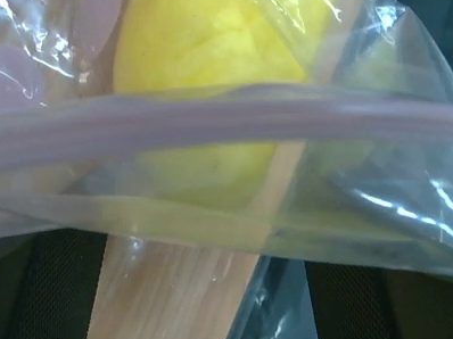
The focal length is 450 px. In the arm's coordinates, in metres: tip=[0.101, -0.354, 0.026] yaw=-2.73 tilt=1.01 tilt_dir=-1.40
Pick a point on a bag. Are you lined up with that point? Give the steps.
Bag: pixel (151, 42)
Where the gripper would land if it went straight down: (200, 183)
Offset right in the picture ≈ -0.024 m
Offset up in the picture ≈ 0.039 m
Picture right, in the arm's axes = (cos(yaw), sin(yaw)) = (cos(-2.73), sin(-2.73)) = (-0.916, -0.400)
Picture up, in the arm's axes = (-sin(yaw), cos(yaw)) = (0.400, -0.916)
Move = offset right × picture right + offset up × picture up = -0.024 × (-0.916, -0.400) + 0.039 × (0.400, -0.916) = (0.038, -0.026) m
Goal = tip + move = (0.101, -0.354) + (0.038, -0.026) = (0.139, -0.380) m
Length of the move = √(0.038² + (-0.026)²) = 0.046 m
Lined up (within 0.02 m)? 0.046 ≥ 0.02, so no
